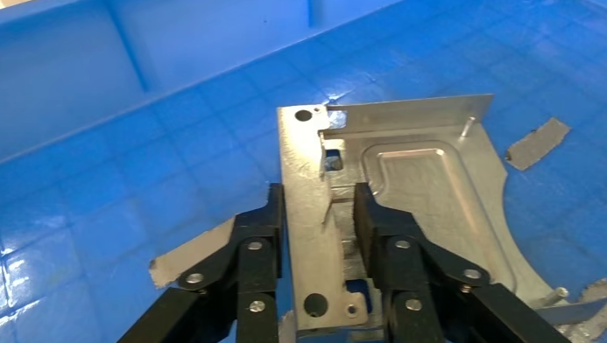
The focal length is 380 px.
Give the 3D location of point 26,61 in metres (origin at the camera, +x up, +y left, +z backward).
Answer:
(0.073, 0.184, -0.249)

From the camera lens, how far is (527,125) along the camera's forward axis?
290mm

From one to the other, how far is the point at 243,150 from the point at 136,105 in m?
0.108

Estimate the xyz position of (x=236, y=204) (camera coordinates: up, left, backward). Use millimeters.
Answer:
(-22, 44, -248)

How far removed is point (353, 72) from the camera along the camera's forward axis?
1.105 feet

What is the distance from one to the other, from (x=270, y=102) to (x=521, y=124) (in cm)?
19.4

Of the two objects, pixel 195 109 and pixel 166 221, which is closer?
pixel 166 221

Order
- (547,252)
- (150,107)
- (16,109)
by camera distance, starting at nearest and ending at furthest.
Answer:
(547,252) < (16,109) < (150,107)

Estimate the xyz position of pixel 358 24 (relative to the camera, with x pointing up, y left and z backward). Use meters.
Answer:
(0.146, -0.054, -0.385)

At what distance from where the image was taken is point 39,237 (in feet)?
0.776

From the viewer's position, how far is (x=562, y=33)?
368 millimetres

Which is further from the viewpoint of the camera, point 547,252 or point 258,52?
point 258,52

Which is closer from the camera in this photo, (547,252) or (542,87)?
(547,252)

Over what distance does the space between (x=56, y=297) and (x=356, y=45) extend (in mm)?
309

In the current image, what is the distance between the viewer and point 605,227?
233 mm

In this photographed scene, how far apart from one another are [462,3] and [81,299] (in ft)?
1.416

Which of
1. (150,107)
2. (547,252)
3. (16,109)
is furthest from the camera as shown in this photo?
(150,107)

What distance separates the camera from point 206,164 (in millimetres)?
272

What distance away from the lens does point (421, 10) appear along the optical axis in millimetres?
401

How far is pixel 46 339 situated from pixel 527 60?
41.0 centimetres

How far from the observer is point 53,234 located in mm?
237

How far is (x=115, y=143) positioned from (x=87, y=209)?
0.200 ft

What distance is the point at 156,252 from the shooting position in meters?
0.227
